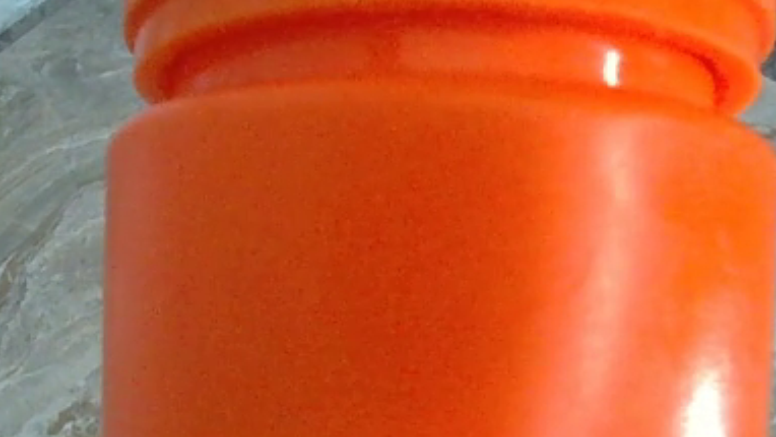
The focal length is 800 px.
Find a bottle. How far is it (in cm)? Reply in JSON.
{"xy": [439, 354], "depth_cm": 5.0}
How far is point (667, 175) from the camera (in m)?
0.051
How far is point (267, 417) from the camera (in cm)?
5.2
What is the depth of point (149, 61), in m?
0.060
